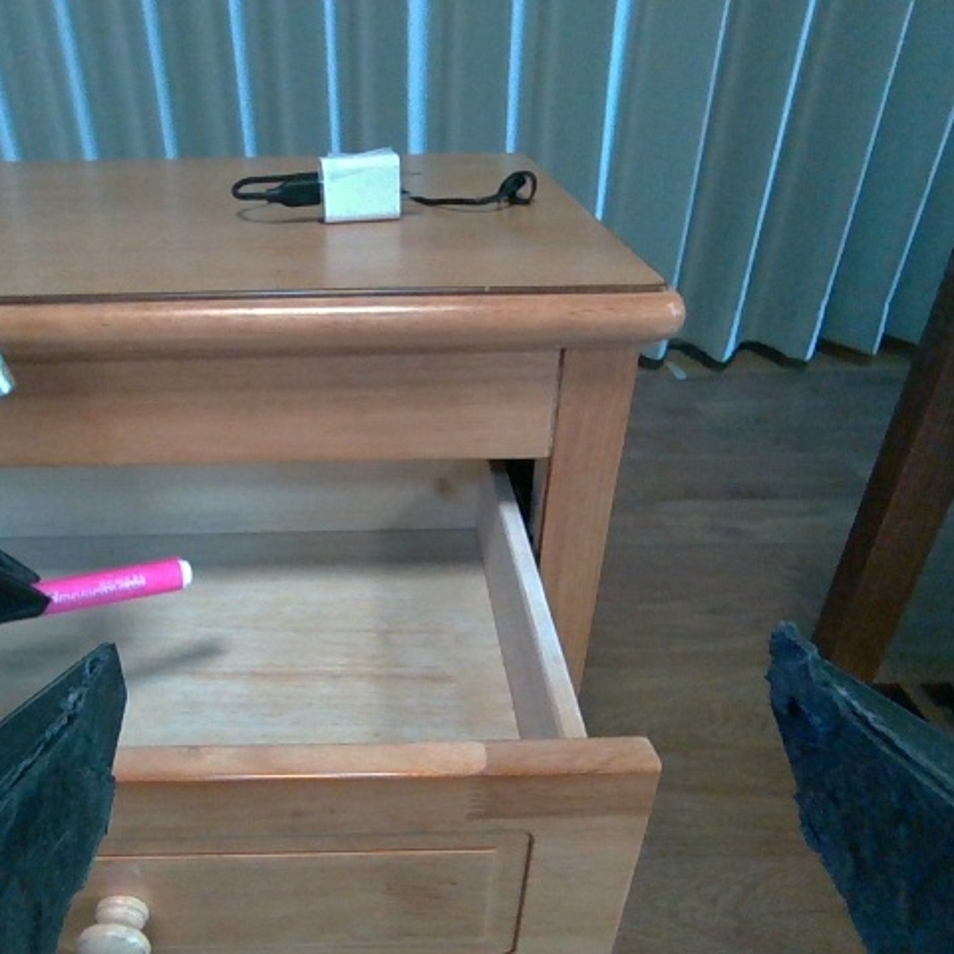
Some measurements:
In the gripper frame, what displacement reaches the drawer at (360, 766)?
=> left 1.1 cm, down 13.3 cm, forward 9.7 cm
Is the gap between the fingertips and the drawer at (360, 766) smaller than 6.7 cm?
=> no
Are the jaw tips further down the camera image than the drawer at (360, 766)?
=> no
